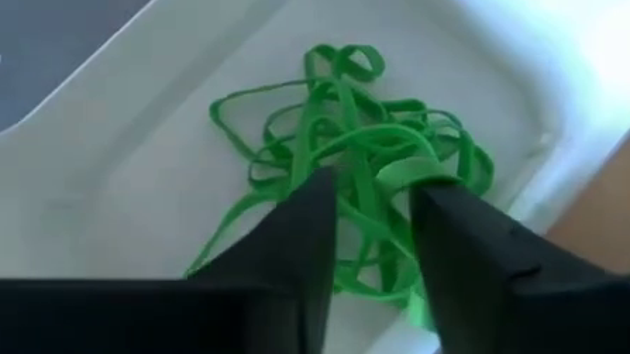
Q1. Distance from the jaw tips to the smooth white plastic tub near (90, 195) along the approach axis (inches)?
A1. 2.8 in

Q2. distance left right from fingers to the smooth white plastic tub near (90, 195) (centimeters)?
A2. Left by 11.4 cm

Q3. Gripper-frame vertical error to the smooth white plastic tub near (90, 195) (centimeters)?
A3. Down by 4.4 cm

